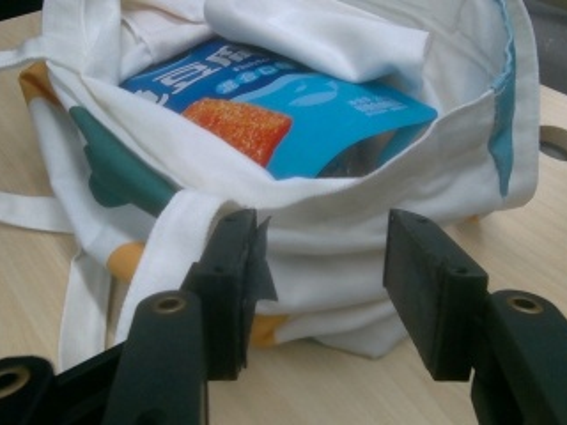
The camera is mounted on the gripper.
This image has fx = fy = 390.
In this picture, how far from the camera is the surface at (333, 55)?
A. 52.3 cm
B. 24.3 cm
B

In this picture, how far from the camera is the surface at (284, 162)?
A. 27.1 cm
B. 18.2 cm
B

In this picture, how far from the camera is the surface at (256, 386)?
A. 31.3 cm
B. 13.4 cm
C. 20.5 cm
C

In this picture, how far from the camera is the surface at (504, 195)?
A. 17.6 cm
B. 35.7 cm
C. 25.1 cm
A

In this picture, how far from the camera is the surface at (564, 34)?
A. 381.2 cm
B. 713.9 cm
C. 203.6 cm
C

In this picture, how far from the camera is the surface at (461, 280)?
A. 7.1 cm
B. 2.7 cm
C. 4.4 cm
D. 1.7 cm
A

